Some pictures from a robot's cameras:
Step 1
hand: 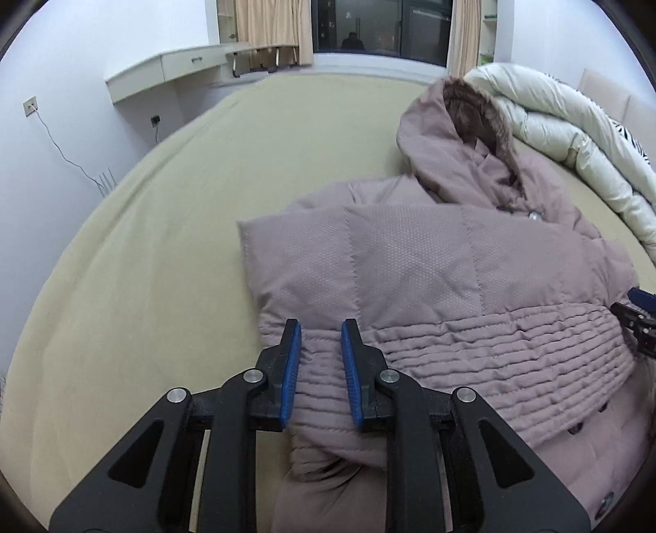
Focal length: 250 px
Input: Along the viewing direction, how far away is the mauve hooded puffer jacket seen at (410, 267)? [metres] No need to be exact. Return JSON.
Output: {"result_m": 0.12}
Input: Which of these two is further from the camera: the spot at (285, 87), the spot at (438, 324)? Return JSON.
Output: {"result": "spot at (285, 87)"}
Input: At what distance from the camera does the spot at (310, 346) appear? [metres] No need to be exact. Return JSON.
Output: {"result_m": 0.11}
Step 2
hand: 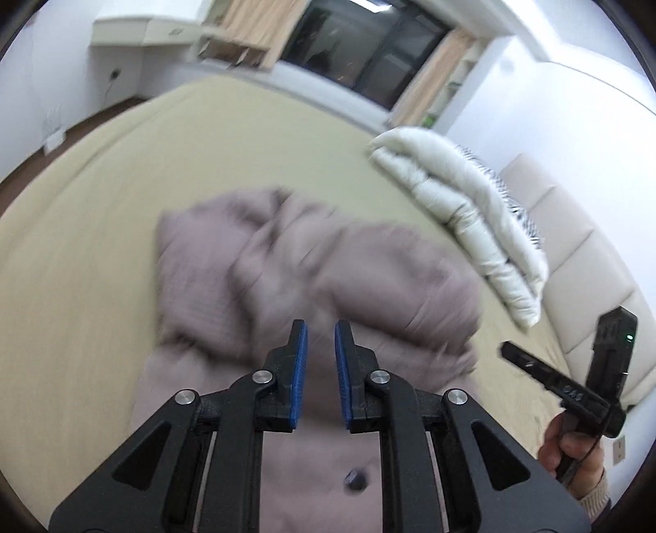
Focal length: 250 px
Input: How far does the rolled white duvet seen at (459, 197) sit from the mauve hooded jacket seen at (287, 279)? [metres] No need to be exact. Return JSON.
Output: {"result_m": 0.79}
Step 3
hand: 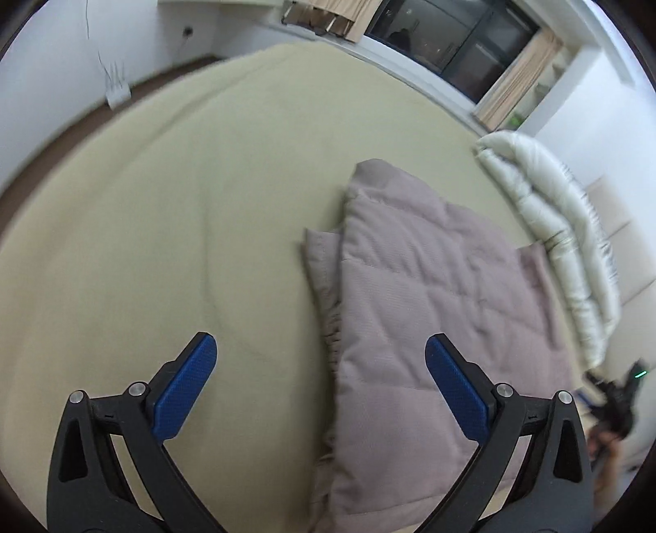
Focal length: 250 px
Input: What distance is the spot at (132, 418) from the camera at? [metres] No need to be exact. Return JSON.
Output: {"result_m": 0.05}
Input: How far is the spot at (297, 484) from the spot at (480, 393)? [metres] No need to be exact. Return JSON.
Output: {"result_m": 0.12}
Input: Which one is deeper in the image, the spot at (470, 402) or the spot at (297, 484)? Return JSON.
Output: {"result": "spot at (297, 484)"}
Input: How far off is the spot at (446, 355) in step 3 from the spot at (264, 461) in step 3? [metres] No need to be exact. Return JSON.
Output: {"result_m": 0.11}
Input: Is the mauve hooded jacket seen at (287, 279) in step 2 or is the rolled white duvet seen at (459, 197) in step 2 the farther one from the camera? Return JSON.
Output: {"result": "rolled white duvet"}
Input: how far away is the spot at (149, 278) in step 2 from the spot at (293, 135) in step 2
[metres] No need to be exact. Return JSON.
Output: {"result_m": 0.74}
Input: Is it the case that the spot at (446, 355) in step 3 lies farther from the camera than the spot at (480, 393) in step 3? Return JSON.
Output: {"result": true}
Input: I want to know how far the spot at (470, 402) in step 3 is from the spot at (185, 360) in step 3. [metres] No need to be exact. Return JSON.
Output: {"result_m": 0.10}
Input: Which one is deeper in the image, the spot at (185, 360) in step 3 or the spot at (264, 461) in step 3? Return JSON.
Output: {"result": "spot at (264, 461) in step 3"}
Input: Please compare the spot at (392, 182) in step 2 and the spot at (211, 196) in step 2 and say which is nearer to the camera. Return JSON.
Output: {"result": "spot at (211, 196) in step 2"}
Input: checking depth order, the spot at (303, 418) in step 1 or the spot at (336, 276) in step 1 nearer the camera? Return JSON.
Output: {"result": "spot at (303, 418) in step 1"}
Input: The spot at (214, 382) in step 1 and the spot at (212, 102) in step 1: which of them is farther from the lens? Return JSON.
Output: {"result": "spot at (212, 102) in step 1"}
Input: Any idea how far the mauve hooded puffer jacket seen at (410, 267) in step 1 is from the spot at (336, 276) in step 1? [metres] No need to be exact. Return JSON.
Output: {"result_m": 0.04}
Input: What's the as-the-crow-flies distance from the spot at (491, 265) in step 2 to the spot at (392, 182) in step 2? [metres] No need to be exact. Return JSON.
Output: {"result_m": 0.49}
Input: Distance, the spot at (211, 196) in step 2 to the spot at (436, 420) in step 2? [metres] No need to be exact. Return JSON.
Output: {"result_m": 0.48}
